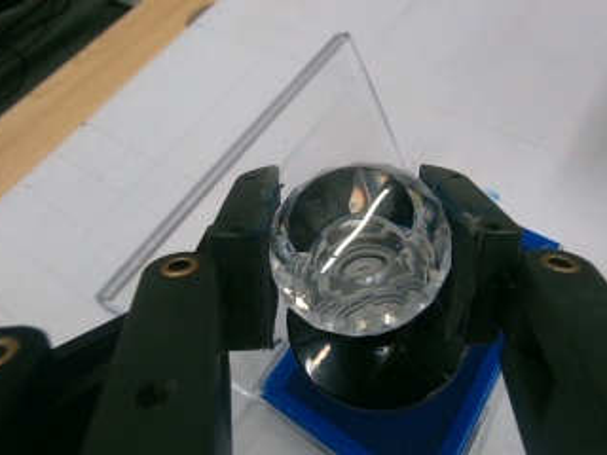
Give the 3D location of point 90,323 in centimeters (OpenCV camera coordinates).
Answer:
(-11.4, 5.1, 22.6)

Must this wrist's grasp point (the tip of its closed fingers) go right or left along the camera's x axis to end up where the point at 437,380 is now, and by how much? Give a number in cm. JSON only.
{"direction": "right", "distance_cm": 2.0}

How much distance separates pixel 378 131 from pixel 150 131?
6.11 inches

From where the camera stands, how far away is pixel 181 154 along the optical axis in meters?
0.275

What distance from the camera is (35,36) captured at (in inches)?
62.37

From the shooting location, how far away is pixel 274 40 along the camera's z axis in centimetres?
31.6

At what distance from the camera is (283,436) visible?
7.22 inches

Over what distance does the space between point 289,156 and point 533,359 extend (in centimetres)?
20.6

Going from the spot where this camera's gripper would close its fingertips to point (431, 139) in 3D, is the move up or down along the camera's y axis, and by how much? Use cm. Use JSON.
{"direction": "up", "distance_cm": 5.0}

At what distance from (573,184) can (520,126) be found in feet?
0.159

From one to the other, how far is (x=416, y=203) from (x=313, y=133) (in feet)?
0.617

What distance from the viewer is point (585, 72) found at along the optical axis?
25.4 cm

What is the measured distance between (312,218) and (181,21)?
13.39 inches

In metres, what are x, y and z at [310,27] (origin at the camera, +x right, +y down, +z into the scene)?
(0.006, -0.155, 0.317)

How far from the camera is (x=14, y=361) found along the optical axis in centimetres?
5.9

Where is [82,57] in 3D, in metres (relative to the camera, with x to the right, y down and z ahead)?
(-0.194, -0.150, 0.373)

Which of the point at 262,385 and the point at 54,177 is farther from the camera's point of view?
the point at 54,177

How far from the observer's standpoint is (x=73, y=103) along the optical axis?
1.120ft

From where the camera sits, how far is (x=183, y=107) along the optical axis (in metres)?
0.296

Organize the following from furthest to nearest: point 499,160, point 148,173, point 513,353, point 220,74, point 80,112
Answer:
point 80,112, point 220,74, point 148,173, point 499,160, point 513,353

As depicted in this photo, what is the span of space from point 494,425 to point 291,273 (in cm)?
14.3

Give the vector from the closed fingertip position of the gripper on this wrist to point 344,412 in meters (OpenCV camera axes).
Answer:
(0.006, 0.082, 0.064)

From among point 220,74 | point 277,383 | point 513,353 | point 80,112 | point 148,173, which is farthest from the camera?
point 80,112

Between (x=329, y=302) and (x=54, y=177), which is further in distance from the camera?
(x=54, y=177)

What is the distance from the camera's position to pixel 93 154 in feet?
0.941

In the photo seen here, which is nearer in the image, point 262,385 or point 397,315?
point 397,315

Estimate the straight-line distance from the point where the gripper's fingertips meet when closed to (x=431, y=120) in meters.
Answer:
0.175
